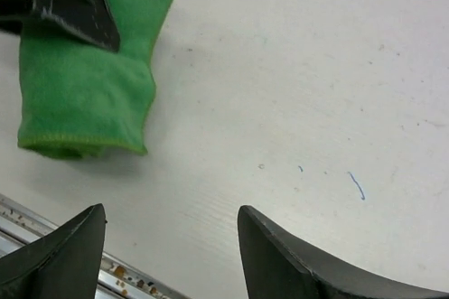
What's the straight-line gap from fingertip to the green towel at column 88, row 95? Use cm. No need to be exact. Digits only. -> 10
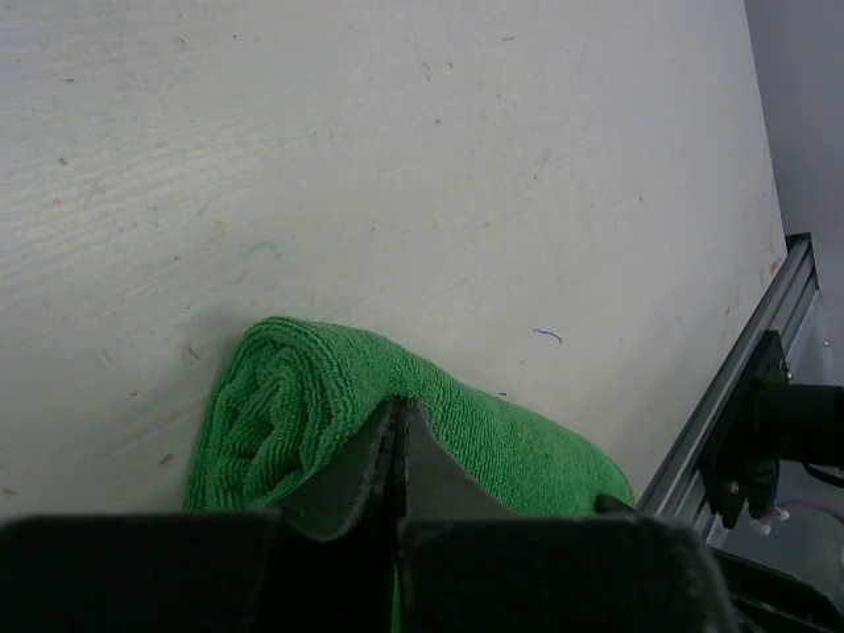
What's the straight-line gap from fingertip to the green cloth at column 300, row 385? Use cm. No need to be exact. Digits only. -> 3
